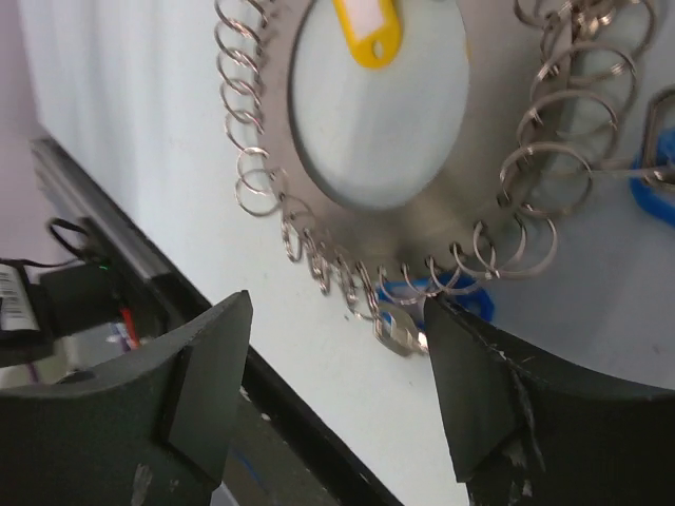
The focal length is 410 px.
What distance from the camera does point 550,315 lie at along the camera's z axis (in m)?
0.13

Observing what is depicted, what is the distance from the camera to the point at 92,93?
380mm

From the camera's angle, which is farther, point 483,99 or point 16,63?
point 16,63

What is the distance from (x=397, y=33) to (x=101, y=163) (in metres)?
0.37

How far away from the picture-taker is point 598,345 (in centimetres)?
11.9

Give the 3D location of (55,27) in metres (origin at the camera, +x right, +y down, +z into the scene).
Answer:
(-0.288, -0.229, 0.410)

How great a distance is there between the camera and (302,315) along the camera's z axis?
223mm

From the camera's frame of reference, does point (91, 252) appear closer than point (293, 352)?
No

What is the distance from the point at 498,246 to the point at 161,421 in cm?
10.7

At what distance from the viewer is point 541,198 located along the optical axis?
0.397 feet

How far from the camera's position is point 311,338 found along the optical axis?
0.22 m

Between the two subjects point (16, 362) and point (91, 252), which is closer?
point (16, 362)

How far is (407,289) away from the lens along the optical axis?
163 mm

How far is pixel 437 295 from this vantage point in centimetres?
14.9

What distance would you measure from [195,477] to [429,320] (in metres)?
0.09

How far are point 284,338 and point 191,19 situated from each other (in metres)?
0.19

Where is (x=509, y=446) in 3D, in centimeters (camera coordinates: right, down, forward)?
(3.3, 3.7, 8.0)
